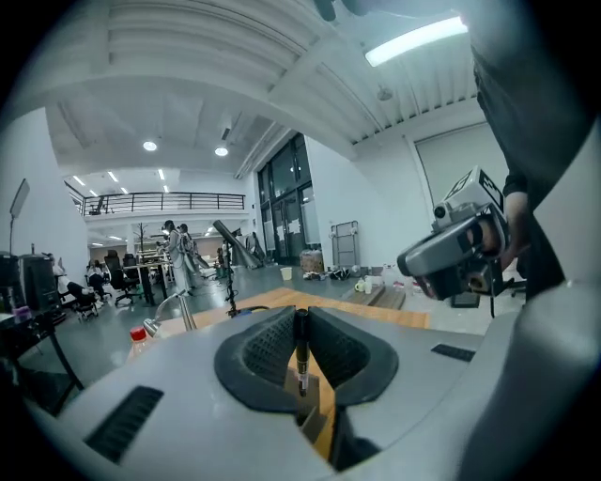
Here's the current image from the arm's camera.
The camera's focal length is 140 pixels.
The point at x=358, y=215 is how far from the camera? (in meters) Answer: Approximately 2.667m.
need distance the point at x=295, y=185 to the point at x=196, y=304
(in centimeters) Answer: Approximately 379.5cm.
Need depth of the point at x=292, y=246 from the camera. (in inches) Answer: Approximately 180.4in.
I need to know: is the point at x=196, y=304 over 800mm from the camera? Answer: Yes.
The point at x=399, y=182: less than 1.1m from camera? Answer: No.
